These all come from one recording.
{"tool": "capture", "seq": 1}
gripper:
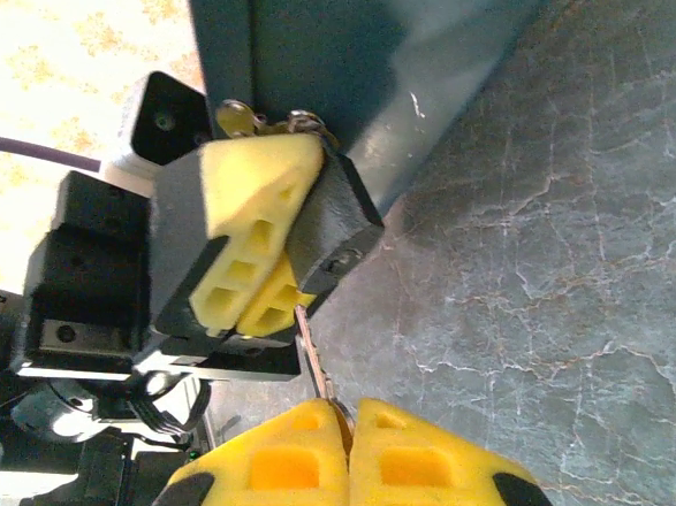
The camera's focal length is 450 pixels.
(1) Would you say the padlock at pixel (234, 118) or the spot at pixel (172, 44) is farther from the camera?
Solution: spot at pixel (172, 44)
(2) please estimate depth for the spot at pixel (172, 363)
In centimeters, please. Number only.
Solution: 14.7
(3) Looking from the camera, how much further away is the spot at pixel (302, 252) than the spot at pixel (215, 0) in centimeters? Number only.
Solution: 2.8
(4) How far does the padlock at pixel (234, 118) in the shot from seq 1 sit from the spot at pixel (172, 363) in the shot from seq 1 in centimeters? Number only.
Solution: 8.1
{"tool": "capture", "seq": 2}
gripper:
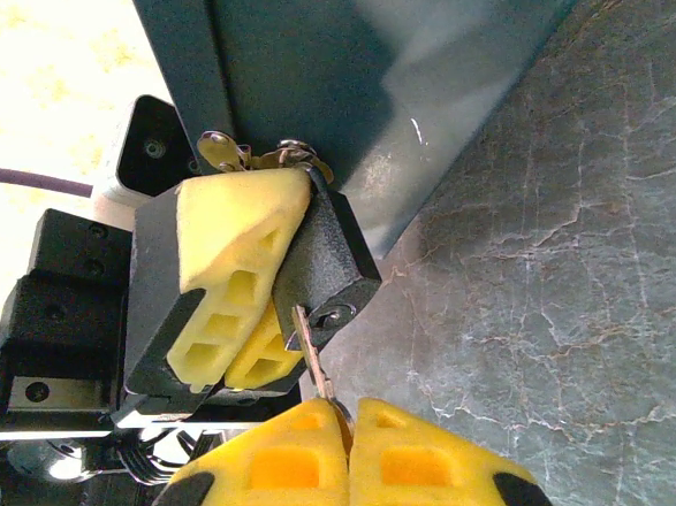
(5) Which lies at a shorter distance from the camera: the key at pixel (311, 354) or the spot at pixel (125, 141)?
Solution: key at pixel (311, 354)
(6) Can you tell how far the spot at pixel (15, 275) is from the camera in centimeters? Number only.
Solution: 61.9
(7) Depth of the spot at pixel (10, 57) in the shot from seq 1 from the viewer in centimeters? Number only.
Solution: 58.4
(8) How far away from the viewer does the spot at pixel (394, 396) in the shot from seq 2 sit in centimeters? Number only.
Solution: 20.2
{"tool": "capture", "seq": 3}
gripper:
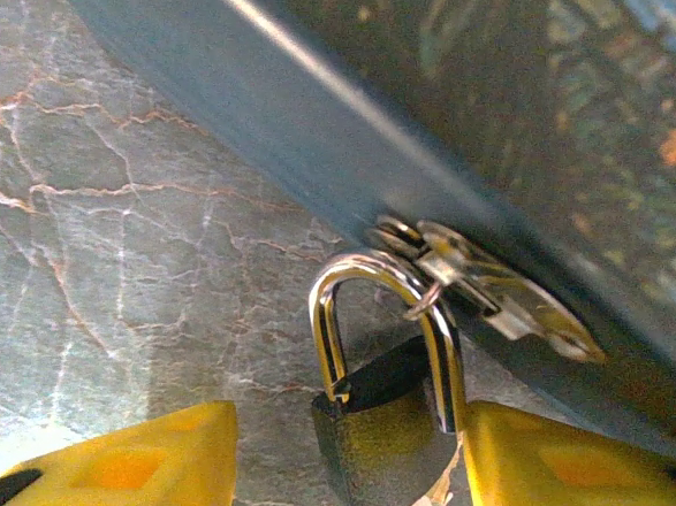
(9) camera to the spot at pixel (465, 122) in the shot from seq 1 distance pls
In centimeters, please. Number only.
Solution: 20.1
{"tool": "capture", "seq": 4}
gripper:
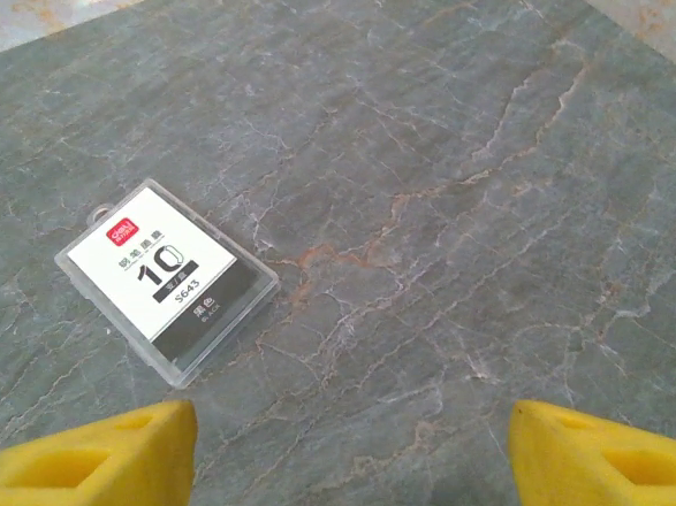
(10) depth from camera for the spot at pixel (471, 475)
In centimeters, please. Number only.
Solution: 14.1
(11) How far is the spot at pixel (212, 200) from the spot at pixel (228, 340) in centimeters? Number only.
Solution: 7.4
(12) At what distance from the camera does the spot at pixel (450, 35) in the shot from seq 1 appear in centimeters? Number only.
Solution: 9.9
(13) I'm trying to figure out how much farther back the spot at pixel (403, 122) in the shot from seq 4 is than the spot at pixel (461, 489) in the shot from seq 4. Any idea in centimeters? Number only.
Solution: 8.6
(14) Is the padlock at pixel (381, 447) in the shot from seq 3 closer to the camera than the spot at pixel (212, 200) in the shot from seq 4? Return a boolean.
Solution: True
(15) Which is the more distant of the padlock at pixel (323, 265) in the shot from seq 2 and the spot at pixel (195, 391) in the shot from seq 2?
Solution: spot at pixel (195, 391) in the shot from seq 2
